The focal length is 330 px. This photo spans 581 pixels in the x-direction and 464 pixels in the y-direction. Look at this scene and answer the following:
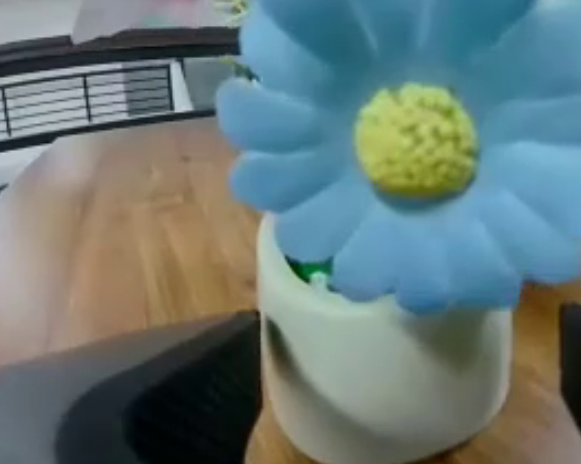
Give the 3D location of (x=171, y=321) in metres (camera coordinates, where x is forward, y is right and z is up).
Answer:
(0.219, -0.074, -0.056)

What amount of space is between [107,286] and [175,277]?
5.2cm

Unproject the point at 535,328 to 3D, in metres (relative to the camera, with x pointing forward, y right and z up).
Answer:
(0.161, 0.134, -0.064)

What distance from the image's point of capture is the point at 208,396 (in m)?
0.094

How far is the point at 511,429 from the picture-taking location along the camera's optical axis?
0.121 metres

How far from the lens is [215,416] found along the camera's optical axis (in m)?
0.097

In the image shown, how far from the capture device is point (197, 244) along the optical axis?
11.74 inches

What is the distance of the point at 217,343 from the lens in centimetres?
10.0

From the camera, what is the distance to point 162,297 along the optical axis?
0.785ft

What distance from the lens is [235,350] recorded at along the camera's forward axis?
0.107 m

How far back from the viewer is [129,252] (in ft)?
0.963

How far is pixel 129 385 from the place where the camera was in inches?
2.99

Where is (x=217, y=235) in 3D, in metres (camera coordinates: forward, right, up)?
(0.307, -0.063, -0.004)
